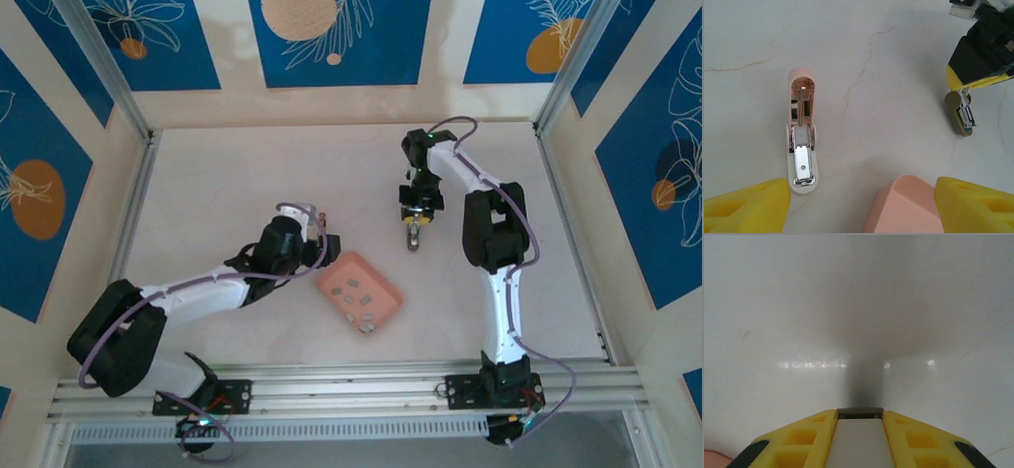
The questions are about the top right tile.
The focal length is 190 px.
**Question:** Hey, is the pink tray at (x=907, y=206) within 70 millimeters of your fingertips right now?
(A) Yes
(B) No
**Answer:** (B) No

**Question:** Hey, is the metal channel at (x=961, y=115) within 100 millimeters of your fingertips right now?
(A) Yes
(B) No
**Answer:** (B) No

